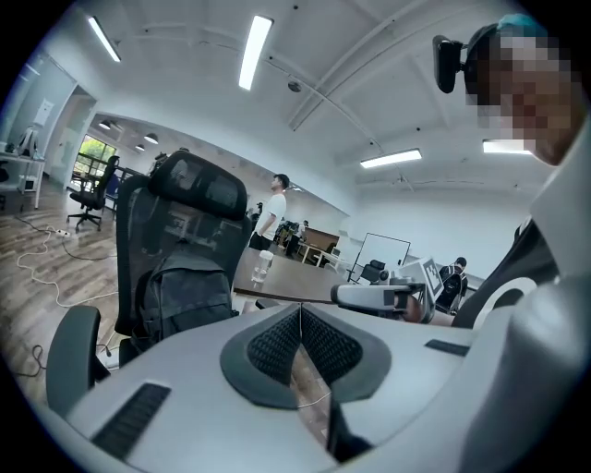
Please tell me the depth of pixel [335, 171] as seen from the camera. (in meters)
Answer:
I'd estimate 3.74 m.
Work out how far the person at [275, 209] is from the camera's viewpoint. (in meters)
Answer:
Close to 1.81 m.
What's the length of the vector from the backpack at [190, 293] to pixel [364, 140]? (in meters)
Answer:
The distance is about 3.61 m.
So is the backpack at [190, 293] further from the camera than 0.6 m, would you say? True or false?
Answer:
false
